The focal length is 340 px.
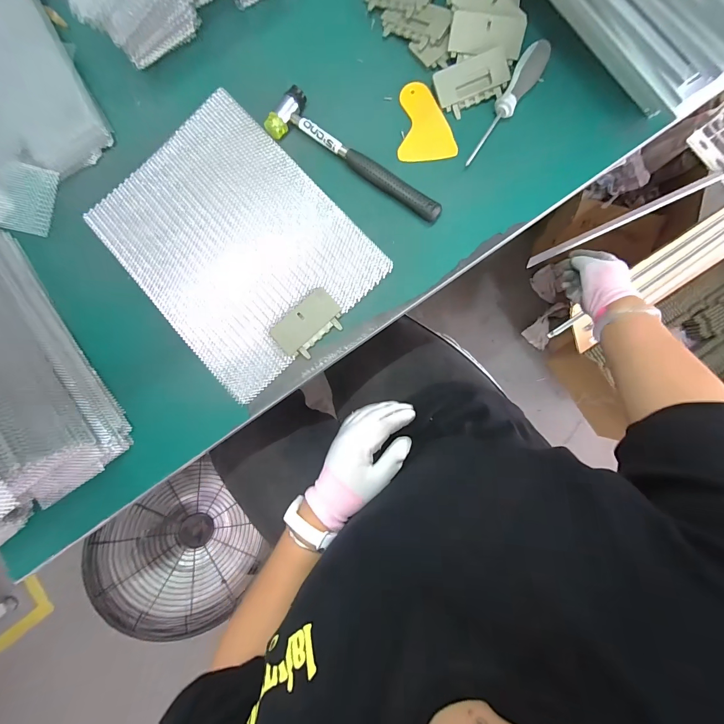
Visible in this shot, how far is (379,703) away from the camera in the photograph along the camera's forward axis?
19.6 centimetres

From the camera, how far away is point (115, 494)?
0.52 m

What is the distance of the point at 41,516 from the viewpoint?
430 mm

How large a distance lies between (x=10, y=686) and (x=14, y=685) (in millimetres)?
11

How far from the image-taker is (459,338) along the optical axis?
1.11m

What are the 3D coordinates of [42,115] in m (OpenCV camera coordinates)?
(-0.442, -0.342, 0.469)

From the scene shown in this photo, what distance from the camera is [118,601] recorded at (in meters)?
0.76

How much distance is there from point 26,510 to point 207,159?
492 millimetres

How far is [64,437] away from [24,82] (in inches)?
20.17

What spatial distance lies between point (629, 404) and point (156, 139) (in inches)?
27.64

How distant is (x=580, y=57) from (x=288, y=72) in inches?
13.93

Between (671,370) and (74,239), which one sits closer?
(671,370)

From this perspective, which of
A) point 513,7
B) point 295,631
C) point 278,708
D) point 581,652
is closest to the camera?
point 581,652

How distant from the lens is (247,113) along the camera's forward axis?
1.428ft

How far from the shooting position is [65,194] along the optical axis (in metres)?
0.44

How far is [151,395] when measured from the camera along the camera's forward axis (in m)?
0.56

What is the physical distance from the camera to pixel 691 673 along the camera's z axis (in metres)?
0.15

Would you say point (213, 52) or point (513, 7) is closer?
point (513, 7)

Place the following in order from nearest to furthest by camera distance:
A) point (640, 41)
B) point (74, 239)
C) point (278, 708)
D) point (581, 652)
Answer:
point (581, 652), point (278, 708), point (640, 41), point (74, 239)

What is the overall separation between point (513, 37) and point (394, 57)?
5.44 inches

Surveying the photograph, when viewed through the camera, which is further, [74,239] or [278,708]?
[74,239]

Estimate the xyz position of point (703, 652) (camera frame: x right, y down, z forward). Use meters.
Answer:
(0.157, 0.134, 0.155)

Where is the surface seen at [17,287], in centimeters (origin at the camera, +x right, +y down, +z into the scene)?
(-43.5, -9.4, 42.8)
